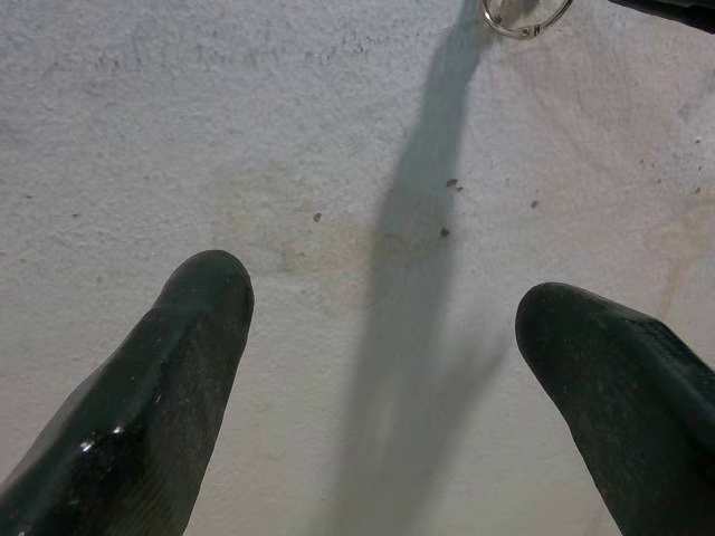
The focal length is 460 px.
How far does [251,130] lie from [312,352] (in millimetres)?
115

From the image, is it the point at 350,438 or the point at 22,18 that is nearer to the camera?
the point at 22,18

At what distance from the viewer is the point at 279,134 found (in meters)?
0.175

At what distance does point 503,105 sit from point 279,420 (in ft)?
0.636

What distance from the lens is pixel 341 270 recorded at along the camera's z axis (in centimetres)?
21.4

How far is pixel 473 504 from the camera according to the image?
0.329 meters

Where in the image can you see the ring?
[525,20]

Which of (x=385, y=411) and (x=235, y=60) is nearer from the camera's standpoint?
(x=235, y=60)

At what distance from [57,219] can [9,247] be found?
0.81 inches

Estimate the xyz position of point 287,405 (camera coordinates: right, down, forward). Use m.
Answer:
(-0.039, 0.078, 0.244)

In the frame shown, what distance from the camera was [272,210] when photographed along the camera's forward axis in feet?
0.622

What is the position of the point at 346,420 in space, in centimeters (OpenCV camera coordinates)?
(-0.8, 9.1, 26.0)

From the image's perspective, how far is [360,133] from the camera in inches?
7.26

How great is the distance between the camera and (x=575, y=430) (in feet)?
0.276

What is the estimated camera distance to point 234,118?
0.168m

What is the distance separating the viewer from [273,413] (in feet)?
0.800

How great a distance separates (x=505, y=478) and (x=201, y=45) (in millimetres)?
324

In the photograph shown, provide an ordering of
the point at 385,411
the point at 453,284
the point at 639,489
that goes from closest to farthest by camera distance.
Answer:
the point at 639,489 → the point at 453,284 → the point at 385,411
